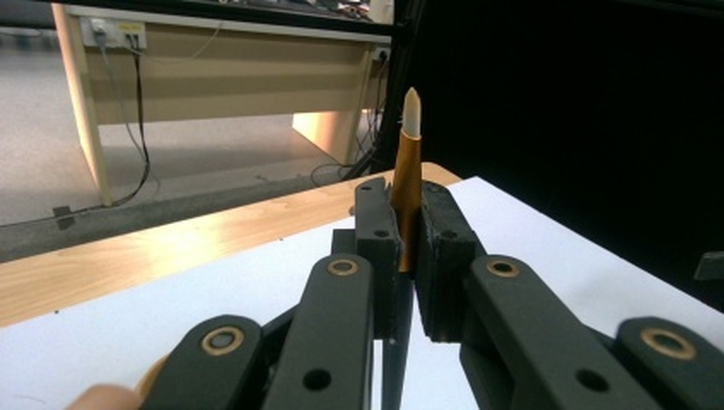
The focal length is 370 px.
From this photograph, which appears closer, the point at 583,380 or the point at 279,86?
the point at 583,380

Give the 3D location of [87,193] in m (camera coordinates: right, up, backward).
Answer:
(-1.118, 0.046, -1.500)

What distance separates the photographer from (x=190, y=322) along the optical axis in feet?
0.990

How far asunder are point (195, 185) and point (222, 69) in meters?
0.555

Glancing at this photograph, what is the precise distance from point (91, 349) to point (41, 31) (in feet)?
13.326

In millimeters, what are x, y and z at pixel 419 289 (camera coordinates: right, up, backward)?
(14, -21, -93)

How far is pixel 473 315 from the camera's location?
0.250 feet

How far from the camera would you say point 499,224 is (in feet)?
1.728

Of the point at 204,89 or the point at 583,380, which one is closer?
the point at 583,380

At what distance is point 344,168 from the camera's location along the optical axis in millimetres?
2065

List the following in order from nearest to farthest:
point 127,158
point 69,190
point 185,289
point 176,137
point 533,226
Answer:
point 185,289
point 533,226
point 69,190
point 127,158
point 176,137

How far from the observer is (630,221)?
3.333 feet

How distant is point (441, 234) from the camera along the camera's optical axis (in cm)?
8.3

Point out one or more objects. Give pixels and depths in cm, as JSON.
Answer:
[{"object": "brush", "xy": [407, 180], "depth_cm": 9.4}]

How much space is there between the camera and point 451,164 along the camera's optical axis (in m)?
1.461

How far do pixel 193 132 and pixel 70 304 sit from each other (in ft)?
6.569

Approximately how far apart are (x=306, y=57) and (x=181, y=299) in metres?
1.483

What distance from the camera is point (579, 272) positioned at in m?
0.465
